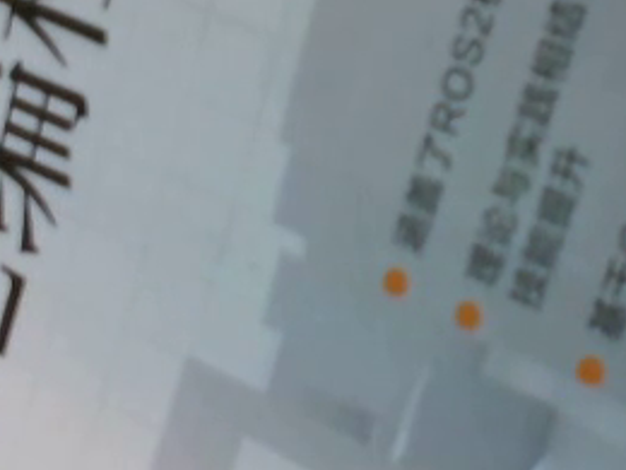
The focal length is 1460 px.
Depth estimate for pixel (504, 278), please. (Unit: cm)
13.3
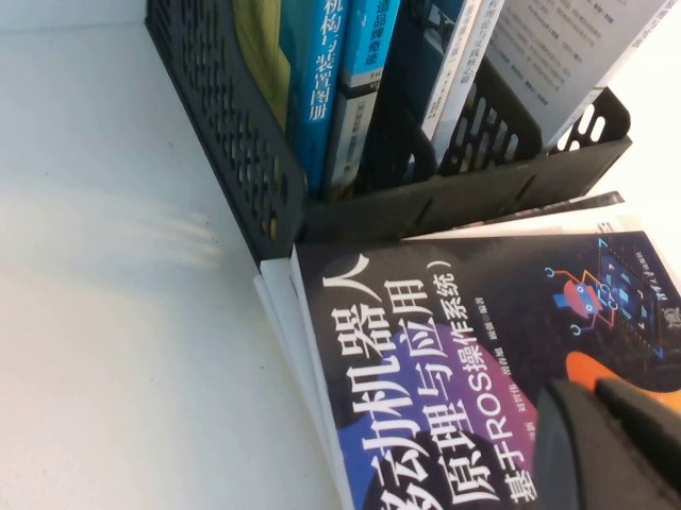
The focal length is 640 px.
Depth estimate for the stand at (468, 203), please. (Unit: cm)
40.8
